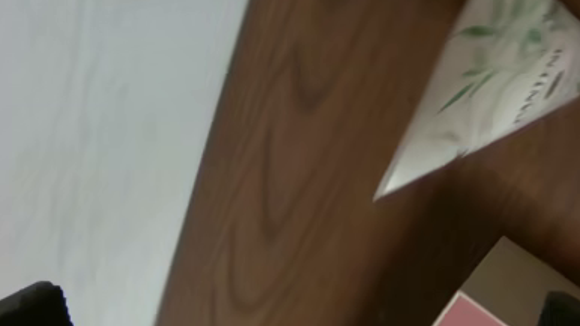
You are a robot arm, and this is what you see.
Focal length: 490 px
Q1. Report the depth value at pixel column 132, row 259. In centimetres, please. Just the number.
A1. 50.6

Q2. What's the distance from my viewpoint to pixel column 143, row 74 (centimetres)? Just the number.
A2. 37.7

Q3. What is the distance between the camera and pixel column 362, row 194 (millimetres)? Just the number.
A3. 395

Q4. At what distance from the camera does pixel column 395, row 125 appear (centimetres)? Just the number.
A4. 36.5

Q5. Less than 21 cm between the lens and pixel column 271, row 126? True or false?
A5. False

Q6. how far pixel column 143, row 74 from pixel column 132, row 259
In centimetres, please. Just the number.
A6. 21.7

